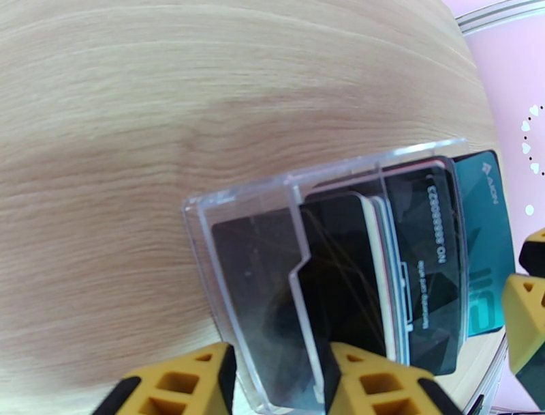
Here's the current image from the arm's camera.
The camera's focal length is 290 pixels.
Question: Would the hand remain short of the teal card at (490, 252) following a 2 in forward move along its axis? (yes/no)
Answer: no

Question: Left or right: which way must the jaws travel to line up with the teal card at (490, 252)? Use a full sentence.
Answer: Relative to my fingers, the teal card at (490, 252) is on my right.

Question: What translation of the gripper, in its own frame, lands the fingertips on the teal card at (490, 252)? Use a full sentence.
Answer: The TCP reaches the teal card at (490, 252) after a tool-frame translation of 3.7 in right, 0.9 in up and 0.8 in forward.

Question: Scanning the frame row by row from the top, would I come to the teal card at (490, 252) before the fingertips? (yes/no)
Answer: Yes.

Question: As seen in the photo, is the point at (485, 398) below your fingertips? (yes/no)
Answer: Yes.

